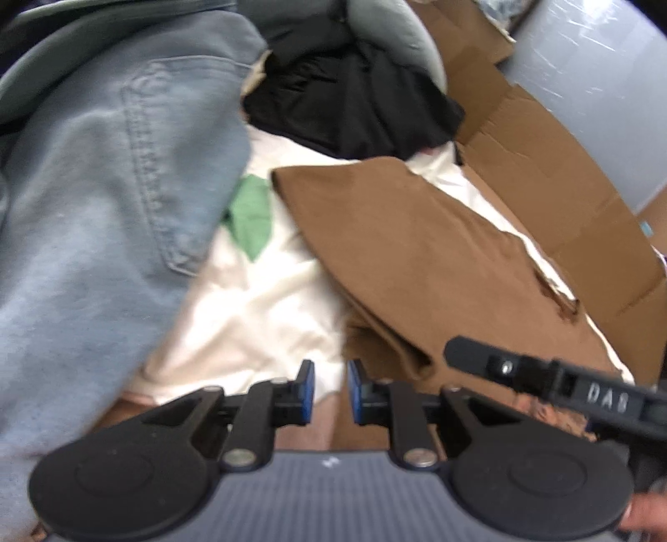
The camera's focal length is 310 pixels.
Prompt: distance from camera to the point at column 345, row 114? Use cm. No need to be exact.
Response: 27

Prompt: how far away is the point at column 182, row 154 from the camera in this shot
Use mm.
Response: 142

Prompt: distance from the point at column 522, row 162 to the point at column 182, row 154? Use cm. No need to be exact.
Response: 59

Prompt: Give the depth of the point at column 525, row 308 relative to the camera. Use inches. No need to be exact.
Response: 12

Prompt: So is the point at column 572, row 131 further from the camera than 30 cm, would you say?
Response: yes

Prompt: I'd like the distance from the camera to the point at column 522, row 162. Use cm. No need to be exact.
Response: 48

